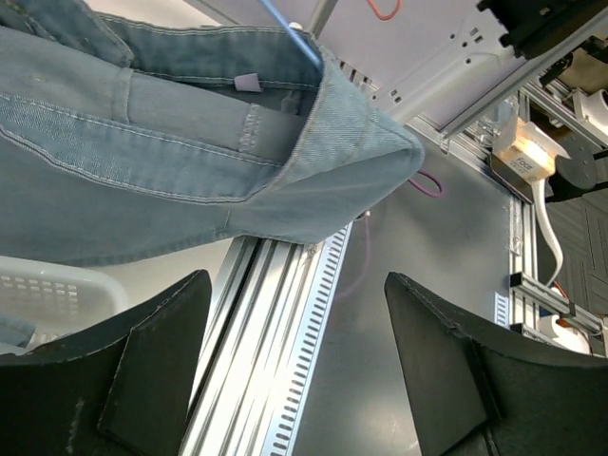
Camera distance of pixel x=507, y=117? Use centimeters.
93.4
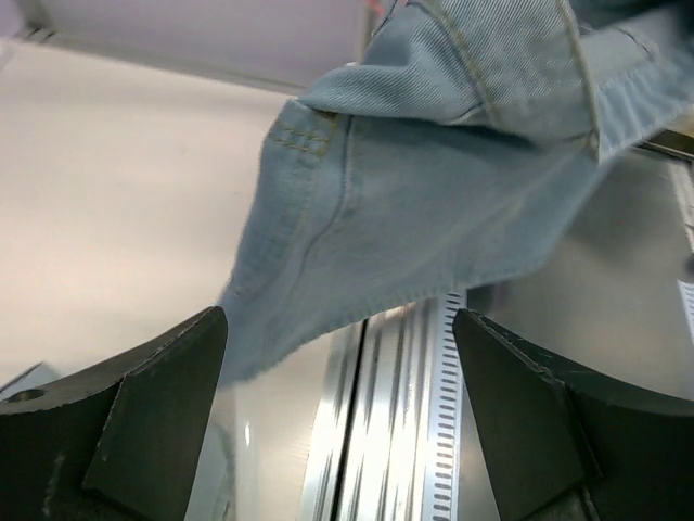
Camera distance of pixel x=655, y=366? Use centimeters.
57.9
